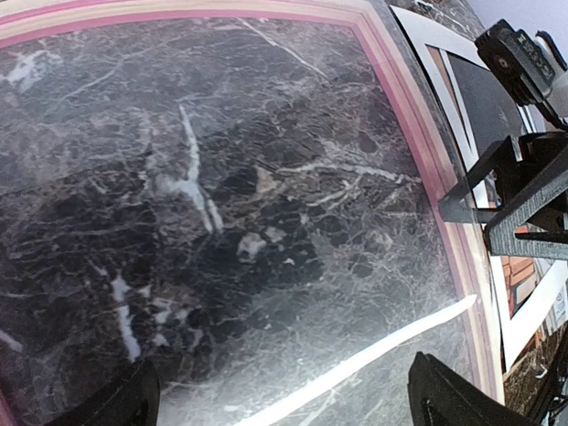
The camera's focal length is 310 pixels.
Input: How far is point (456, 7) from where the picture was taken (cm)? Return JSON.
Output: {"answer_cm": 41.0}
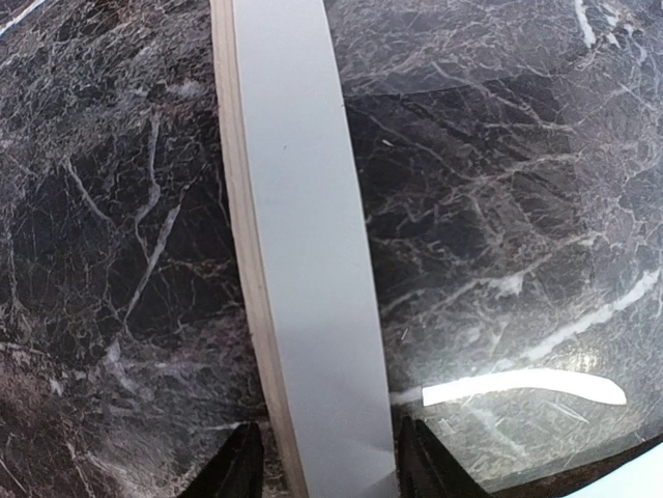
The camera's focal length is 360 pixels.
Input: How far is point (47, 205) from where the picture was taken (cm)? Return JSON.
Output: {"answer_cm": 11.3}
